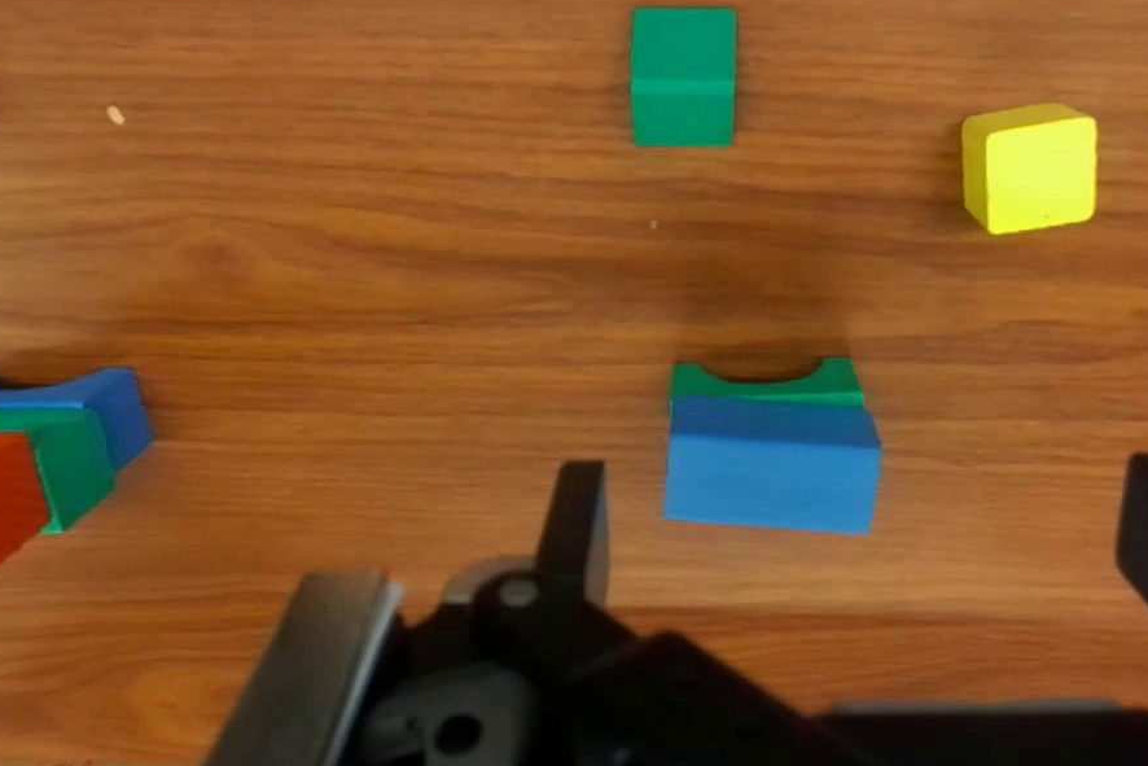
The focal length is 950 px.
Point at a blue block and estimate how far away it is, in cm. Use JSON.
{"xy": [774, 460], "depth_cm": 27.1}
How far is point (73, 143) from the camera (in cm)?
30.0
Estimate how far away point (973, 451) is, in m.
0.332
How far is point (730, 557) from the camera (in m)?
0.352
